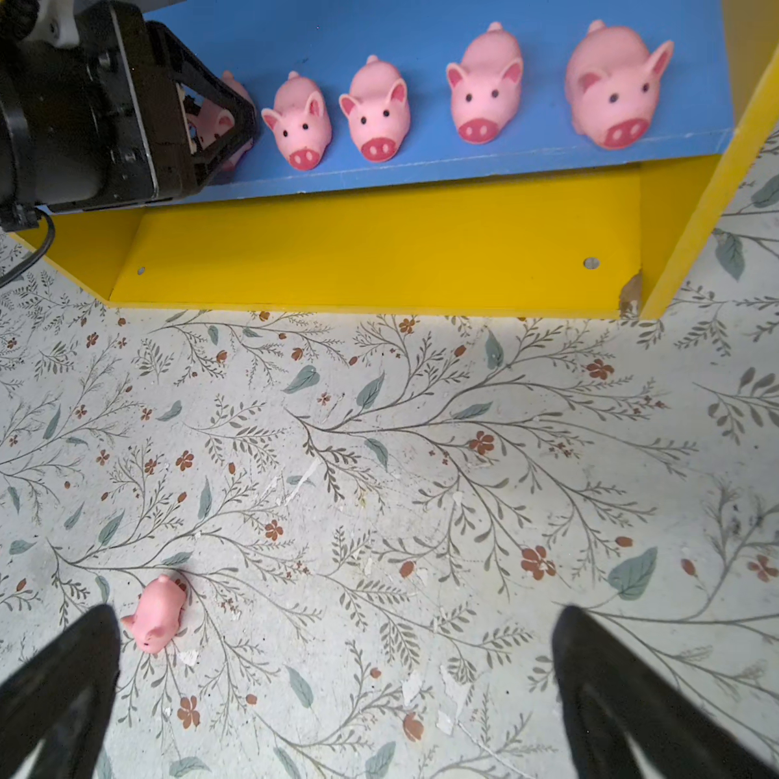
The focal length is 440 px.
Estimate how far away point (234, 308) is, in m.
0.417
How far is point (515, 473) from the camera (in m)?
0.287
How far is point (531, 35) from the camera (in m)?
0.231
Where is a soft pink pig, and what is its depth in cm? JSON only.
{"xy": [616, 71], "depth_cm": 17.3}
